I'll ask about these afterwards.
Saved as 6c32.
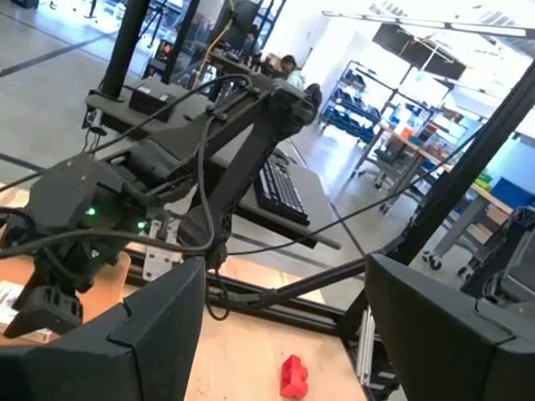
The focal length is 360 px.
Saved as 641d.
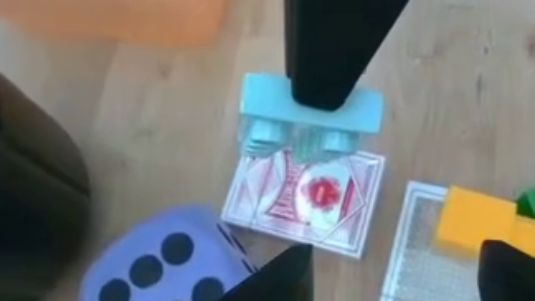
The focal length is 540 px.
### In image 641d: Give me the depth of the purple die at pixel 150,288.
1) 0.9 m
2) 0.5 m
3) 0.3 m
3

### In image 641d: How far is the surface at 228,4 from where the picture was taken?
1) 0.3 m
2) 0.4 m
2

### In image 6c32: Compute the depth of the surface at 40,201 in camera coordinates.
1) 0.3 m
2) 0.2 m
1

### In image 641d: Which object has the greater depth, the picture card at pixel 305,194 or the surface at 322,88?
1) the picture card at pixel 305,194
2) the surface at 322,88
1

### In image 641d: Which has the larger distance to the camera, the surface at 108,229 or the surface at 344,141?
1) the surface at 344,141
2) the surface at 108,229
2

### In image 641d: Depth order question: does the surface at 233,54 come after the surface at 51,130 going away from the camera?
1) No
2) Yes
2

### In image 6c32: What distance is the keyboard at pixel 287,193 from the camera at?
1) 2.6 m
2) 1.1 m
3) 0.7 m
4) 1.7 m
2

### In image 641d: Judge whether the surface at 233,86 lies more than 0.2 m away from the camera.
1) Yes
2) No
1

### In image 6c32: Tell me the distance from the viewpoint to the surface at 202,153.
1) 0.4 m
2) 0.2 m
1

